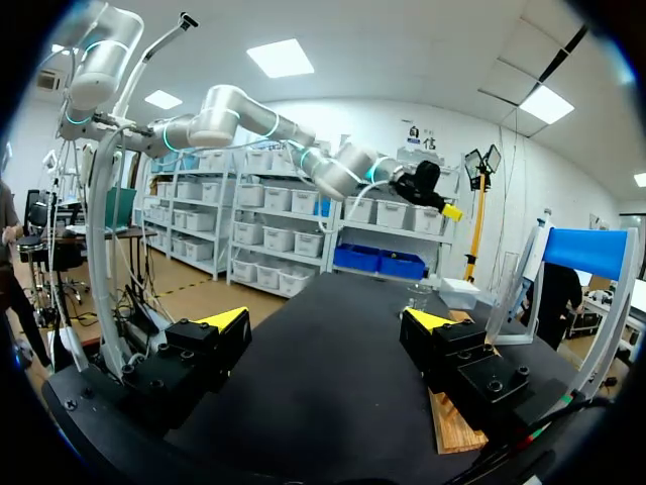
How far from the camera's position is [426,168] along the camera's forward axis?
449mm

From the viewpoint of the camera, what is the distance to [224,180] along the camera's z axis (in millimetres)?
2269

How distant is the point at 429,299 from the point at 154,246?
159.18 inches

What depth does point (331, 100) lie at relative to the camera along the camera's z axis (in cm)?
248.8

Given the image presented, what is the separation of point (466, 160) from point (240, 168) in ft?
8.322

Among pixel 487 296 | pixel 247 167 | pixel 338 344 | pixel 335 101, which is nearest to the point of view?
pixel 338 344

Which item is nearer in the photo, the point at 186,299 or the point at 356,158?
the point at 356,158

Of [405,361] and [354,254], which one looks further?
[354,254]

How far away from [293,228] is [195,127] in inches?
84.80

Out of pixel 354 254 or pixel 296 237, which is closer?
pixel 354 254

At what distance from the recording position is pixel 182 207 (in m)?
2.872

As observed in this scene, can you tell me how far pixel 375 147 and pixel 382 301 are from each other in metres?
2.234

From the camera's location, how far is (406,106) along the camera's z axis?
7.339ft

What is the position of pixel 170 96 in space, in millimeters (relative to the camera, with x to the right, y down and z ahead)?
(-2593, -2302, 2203)

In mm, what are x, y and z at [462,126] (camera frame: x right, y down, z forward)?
(1733, -1397, 2055)

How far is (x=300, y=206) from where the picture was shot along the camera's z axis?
213.6 centimetres

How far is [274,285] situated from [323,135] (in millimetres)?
1909

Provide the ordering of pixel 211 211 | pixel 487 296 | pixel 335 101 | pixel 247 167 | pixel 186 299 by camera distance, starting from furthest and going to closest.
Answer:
pixel 211 211
pixel 335 101
pixel 247 167
pixel 186 299
pixel 487 296

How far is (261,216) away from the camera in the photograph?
2.707 metres

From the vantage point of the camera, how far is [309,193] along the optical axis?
6.854 ft

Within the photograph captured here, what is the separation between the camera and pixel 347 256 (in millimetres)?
1920

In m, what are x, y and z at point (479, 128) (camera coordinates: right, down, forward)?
(1.993, -1.399, 1.986)

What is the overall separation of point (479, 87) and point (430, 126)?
88.0 centimetres
